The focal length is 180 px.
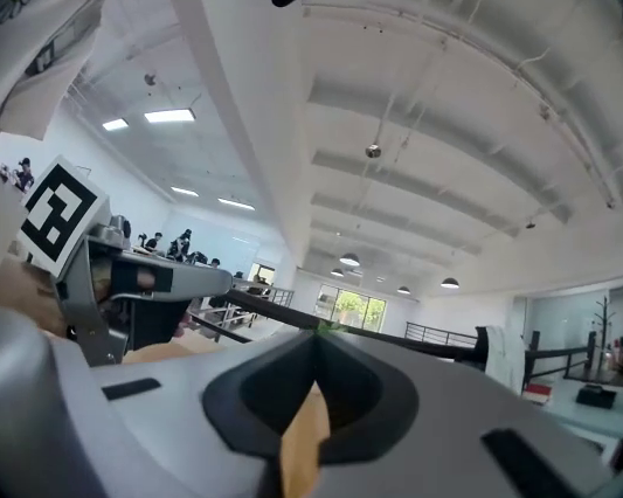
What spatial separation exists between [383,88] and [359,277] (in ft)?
19.470

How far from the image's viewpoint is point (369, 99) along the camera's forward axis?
185.2 cm

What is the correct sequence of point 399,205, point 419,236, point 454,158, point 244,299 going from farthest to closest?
1. point 419,236
2. point 399,205
3. point 454,158
4. point 244,299

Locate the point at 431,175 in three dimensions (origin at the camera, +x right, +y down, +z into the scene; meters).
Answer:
(2.232, -1.354, 2.762)

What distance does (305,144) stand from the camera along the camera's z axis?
295.7cm

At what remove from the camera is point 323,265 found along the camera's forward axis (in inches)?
268.91

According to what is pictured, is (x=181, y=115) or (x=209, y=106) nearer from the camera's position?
(x=181, y=115)

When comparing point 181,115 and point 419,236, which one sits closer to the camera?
point 181,115

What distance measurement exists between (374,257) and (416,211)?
292.2cm

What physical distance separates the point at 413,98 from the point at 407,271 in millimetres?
6148

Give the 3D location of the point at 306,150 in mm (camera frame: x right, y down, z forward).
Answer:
(-91, -1882, 3102)

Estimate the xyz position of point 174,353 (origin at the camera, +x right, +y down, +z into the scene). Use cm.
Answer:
(-52.9, 40.6, 52.6)

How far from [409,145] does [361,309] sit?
571.4 centimetres

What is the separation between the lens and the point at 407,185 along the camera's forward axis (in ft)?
10.334

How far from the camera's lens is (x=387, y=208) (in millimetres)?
4237

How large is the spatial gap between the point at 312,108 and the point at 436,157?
2.122 m

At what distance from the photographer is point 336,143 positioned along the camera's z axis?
2.854m

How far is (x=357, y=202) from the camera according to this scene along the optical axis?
441.0 centimetres

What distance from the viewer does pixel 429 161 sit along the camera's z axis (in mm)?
2491

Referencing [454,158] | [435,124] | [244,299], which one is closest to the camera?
[244,299]

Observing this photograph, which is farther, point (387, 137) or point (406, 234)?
point (406, 234)

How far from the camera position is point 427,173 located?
2.755 meters

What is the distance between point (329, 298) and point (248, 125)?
20.282 ft
